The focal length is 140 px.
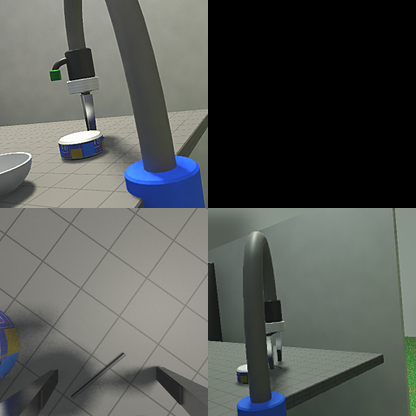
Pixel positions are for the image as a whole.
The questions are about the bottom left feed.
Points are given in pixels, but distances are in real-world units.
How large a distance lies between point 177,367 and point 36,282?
17.1 centimetres

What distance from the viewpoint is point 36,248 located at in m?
0.143

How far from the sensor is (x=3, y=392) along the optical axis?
0.137 m

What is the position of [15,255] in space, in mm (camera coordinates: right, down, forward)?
(-94, -60, 142)

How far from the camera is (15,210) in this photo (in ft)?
0.470

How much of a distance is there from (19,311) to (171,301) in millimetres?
159

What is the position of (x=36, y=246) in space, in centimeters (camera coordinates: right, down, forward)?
(-7.1, -7.0, 14.3)

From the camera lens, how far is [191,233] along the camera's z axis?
14.9 cm

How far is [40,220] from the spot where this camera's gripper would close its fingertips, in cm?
17.5

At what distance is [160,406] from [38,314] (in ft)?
0.518

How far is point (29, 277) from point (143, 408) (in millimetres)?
179

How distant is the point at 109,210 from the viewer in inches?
5.77

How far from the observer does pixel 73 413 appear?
5.49 inches

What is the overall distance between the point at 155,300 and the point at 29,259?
139mm

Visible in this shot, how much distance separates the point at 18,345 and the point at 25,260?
89 mm

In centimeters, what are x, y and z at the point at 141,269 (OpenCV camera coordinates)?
(3.9, -4.5, 14.6)

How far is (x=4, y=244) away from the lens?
0.465ft

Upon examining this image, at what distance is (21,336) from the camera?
0.140 meters

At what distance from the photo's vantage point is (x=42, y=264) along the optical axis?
0.143 m
